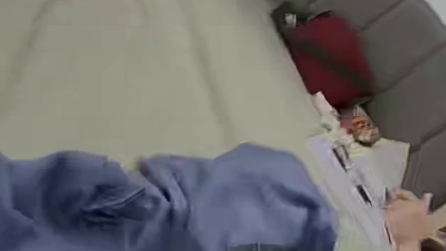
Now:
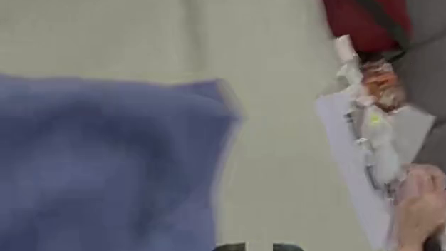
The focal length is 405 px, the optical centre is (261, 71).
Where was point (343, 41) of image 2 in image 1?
[319, 97]
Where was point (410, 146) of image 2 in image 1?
[394, 171]
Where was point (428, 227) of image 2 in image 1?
[424, 230]
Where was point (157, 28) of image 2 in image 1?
[197, 99]
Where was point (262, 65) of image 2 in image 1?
[262, 119]
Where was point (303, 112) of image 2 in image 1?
[297, 149]
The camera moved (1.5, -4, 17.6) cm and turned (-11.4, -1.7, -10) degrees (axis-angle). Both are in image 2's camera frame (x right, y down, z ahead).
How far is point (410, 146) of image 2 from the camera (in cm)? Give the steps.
Match in image 1: (394, 171)
Lens distortion: too large to triangulate
Estimated depth ≈ 76.7 cm
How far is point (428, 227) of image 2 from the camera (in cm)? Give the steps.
Match in image 1: (424, 230)
Lens distortion: too large to triangulate
Estimated depth ≈ 58.4 cm
